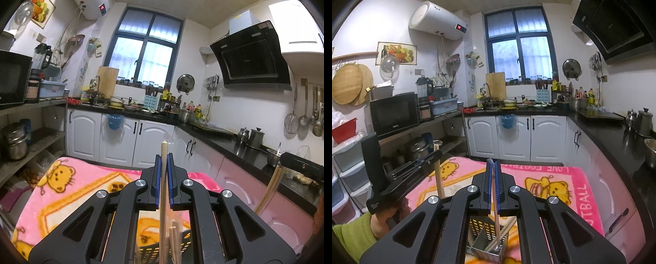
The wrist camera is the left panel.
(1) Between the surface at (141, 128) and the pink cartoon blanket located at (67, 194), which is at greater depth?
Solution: the surface at (141, 128)
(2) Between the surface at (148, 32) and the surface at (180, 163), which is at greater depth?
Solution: the surface at (148, 32)
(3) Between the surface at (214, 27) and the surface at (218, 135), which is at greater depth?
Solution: the surface at (214, 27)
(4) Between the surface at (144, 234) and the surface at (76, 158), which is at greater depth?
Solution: the surface at (76, 158)
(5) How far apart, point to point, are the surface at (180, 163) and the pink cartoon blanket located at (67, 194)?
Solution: about 1030 millimeters
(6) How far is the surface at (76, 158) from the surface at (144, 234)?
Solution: about 1379 millimeters
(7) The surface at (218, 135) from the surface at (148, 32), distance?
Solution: about 1996 millimeters
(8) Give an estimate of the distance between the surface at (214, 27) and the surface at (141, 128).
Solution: about 2345 millimeters
